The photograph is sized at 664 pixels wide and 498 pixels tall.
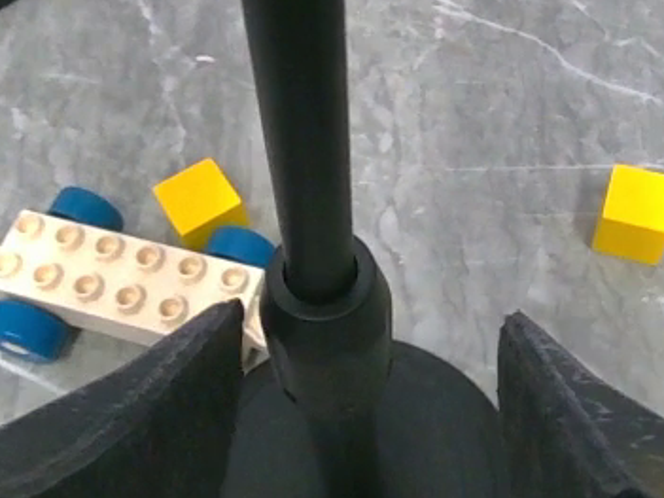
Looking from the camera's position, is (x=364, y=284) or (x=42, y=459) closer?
(x=42, y=459)

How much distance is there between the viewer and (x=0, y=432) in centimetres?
9.2

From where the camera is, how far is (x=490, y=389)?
284 mm

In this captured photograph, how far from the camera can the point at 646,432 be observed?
89 millimetres

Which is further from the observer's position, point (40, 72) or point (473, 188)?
point (40, 72)

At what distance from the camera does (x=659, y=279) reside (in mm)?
297

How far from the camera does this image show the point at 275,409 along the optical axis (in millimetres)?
275

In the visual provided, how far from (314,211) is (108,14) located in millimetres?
313

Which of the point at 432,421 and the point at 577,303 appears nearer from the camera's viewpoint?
the point at 432,421

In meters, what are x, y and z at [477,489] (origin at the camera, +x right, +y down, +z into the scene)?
(0.047, 0.077, 0.259)

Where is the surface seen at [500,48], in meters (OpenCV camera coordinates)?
(0.076, -0.090, 0.360)

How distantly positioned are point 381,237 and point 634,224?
3.76 inches

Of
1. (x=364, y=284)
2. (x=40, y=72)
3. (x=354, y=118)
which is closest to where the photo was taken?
(x=364, y=284)

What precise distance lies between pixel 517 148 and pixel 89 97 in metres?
0.19

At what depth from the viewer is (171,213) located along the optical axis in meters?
0.31

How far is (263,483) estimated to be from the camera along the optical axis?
0.867ft

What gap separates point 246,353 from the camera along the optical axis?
0.29 meters

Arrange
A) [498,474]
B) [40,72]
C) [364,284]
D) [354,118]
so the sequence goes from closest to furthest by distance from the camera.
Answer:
[364,284]
[498,474]
[354,118]
[40,72]

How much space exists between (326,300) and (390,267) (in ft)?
0.58

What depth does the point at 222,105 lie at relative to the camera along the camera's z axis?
360 millimetres

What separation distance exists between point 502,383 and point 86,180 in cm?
25.1

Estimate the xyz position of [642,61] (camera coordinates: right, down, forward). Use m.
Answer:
(0.137, -0.083, 0.348)

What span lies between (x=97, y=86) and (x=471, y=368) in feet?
0.69
